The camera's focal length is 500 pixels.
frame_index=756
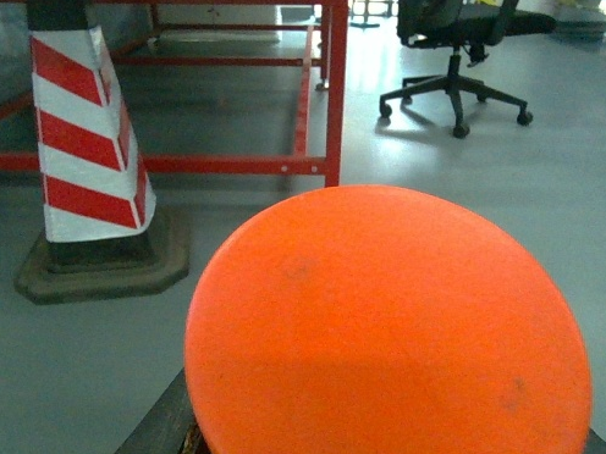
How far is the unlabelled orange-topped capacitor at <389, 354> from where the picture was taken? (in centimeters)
6.1
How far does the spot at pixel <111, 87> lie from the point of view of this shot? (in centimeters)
101.4
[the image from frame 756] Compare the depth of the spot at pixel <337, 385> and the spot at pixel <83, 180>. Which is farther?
spot at pixel <83, 180>
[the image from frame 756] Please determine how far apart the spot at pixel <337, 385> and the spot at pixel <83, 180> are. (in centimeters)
105.3
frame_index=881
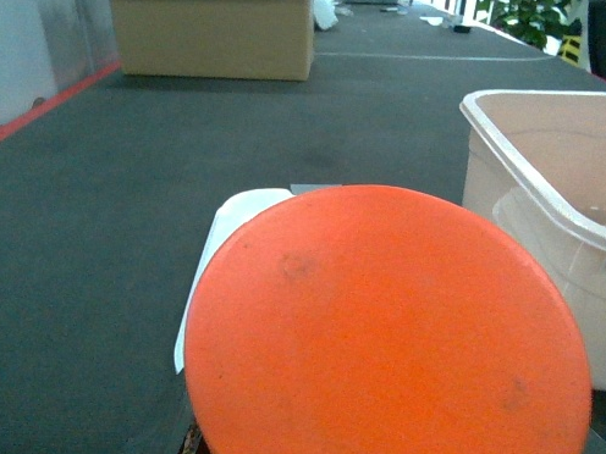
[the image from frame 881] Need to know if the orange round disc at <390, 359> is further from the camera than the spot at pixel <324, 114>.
Nope
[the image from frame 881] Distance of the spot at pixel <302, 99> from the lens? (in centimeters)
104.6
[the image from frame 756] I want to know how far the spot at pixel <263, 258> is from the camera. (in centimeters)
6.4
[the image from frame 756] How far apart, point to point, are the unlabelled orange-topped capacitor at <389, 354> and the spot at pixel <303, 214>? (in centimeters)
2.2
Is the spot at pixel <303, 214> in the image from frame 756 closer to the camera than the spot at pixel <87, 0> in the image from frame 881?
Yep
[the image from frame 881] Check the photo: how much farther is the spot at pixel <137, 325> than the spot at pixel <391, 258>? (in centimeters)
36.0
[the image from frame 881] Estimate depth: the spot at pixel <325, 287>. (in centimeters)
6.4
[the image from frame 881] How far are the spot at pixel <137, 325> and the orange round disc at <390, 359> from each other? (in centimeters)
40.1
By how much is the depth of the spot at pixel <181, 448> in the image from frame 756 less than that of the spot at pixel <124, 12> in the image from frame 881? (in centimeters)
106.1
